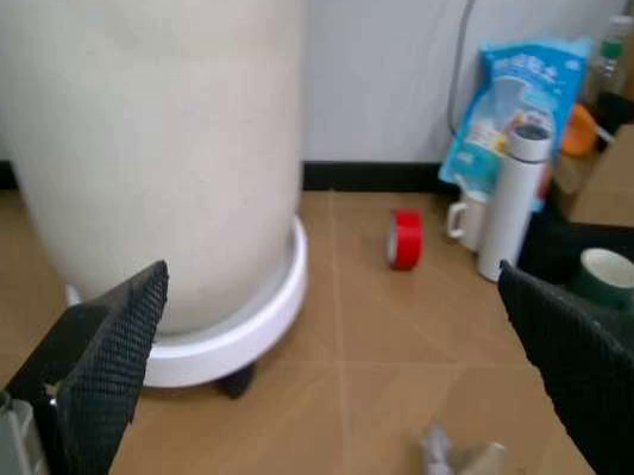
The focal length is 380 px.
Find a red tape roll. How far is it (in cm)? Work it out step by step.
Pixel: (403, 238)
Edge pixels: (389, 239), (422, 239)
Size in the image = 422 − 389 = 33 px
True size ≈ 6.2 cm
Distance from the camera = focal length × true size ÷ size in the image = 380 × 6.2 ÷ 33 = 71.4 cm
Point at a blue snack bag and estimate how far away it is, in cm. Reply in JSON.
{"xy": [527, 93], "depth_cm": 74.8}
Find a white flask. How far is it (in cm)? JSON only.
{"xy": [516, 200], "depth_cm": 67.7}
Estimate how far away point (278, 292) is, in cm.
58.8
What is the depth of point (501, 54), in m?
0.787
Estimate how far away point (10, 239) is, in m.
0.878
